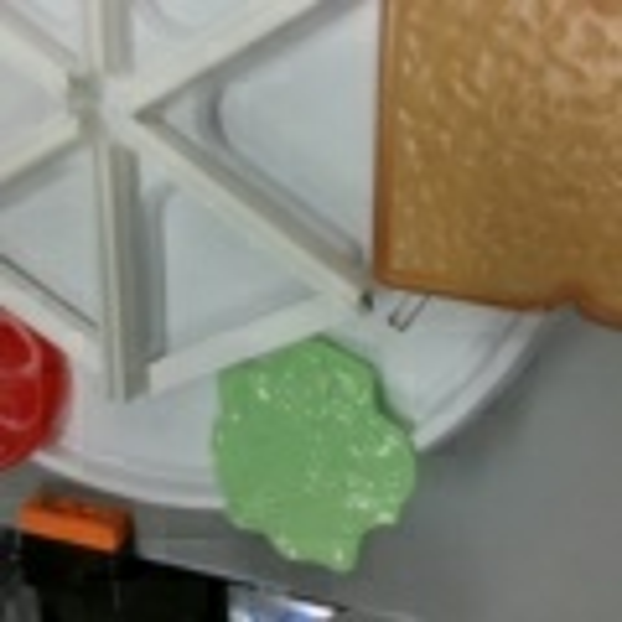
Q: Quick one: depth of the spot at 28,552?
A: The distance between the lens and the spot at 28,552 is 41.8 cm.
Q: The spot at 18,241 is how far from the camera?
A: In camera coordinates, the spot at 18,241 has a depth of 26.6 cm.
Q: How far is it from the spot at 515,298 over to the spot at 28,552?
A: The real-world distance between the spot at 515,298 and the spot at 28,552 is approximately 32.5 cm.
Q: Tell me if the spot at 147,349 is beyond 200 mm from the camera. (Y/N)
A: Y.
